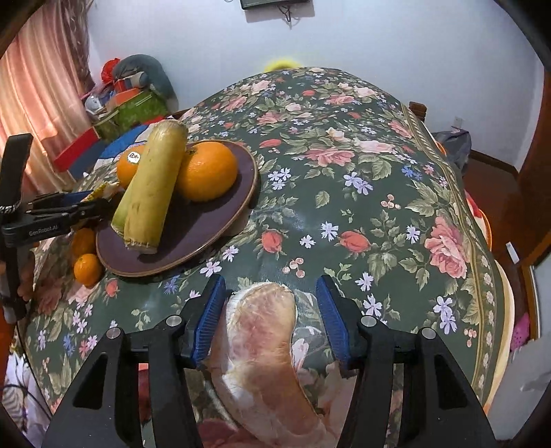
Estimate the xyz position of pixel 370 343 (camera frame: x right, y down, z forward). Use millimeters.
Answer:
(36, 41, 62)

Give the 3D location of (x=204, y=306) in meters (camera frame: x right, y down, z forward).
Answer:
(-0.028, 0.034, 0.085)

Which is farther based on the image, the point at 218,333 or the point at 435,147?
the point at 435,147

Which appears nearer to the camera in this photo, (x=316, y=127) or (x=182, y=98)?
(x=316, y=127)

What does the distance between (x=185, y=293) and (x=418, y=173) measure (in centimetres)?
24.9

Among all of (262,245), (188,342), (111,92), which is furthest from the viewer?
(111,92)

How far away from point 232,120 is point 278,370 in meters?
0.45

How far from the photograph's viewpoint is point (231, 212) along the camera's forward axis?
0.544 feet

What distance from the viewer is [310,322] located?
0.12m

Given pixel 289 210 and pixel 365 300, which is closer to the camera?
pixel 365 300

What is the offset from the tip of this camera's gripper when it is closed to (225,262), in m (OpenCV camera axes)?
(-0.032, -0.013, 0.018)

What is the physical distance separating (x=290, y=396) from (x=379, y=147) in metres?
0.27

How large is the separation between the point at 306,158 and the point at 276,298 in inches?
6.06

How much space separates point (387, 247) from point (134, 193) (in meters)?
0.20

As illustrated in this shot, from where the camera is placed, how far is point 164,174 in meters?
0.15

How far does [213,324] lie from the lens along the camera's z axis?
86mm

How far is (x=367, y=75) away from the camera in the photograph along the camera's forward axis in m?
0.96

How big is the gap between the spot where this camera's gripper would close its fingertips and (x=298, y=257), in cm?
2.9

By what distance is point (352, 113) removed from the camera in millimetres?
313

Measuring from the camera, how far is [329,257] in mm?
142

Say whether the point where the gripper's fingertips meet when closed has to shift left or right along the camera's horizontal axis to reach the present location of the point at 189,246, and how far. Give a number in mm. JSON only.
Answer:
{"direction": "left", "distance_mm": 60}

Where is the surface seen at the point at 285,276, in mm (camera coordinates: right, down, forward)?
(10, 31, 134)

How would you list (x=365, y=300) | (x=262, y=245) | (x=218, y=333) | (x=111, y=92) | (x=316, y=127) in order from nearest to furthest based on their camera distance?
(x=218, y=333) < (x=365, y=300) < (x=262, y=245) < (x=316, y=127) < (x=111, y=92)

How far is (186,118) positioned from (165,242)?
1.730ft

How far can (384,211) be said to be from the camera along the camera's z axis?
164 mm

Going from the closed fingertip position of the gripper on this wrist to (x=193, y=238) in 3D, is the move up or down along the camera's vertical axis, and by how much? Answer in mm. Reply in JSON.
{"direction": "up", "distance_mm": 28}

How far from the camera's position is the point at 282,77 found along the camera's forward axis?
44.5 cm
